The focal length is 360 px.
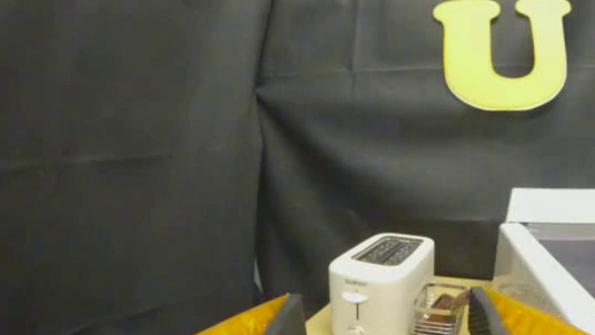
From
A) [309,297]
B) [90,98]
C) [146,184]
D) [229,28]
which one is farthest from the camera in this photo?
[309,297]

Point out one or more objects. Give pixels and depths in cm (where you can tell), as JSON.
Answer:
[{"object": "white toaster", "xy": [379, 274], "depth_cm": 51.7}, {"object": "small clear holder", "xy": [439, 315]}]

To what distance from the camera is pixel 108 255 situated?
25.81 inches

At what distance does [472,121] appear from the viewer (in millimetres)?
747

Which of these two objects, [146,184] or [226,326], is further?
[146,184]

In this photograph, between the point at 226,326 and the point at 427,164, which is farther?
the point at 427,164

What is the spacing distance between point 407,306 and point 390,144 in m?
0.463

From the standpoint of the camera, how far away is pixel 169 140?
768 mm

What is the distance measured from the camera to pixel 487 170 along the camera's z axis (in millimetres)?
739

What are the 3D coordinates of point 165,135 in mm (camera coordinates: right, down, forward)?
(-300, -74, 758)

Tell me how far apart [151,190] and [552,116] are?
0.921 m

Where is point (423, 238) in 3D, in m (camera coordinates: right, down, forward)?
(0.238, 0.163, 0.652)

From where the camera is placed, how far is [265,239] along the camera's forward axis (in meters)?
1.041

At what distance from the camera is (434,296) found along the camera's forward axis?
556 millimetres

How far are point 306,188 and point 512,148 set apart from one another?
0.542 meters

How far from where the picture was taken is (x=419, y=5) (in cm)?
80.5

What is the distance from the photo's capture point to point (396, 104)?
0.830 m

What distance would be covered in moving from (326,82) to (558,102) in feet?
1.944
